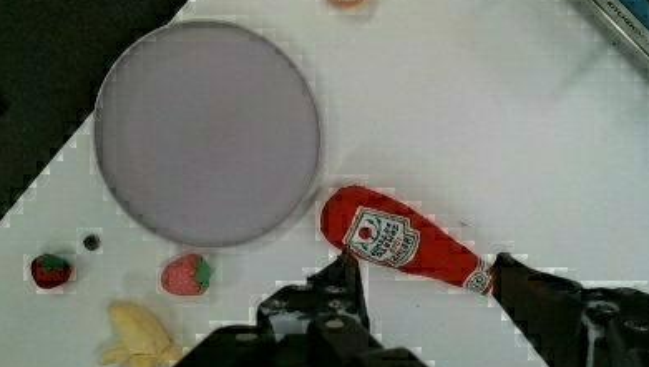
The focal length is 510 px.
Point <39, 103> — depth (centimetres)?
121.2 cm
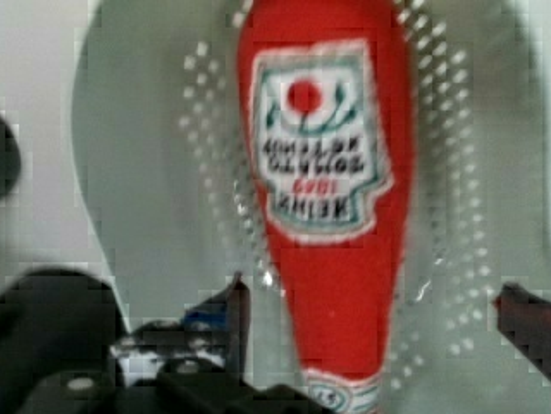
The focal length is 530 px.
Point <403, 81> — depth (centimetres)?
20.0 cm
